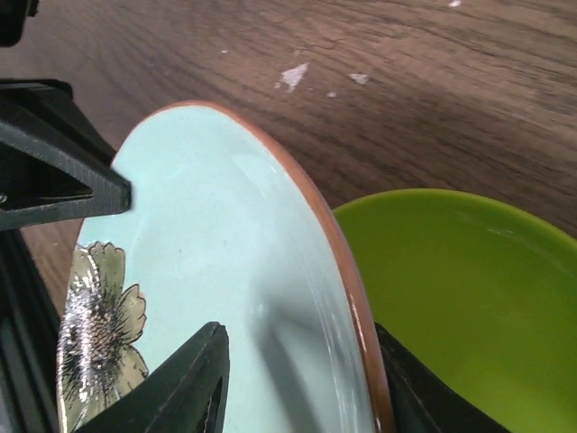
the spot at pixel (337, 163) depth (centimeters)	18.1
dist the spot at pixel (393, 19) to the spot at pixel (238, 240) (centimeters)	14.4
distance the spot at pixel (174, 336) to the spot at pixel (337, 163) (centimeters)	11.2
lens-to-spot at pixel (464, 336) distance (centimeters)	13.2
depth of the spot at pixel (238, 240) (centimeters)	11.8
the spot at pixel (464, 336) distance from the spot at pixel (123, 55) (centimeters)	34.2
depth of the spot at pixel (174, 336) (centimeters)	14.6
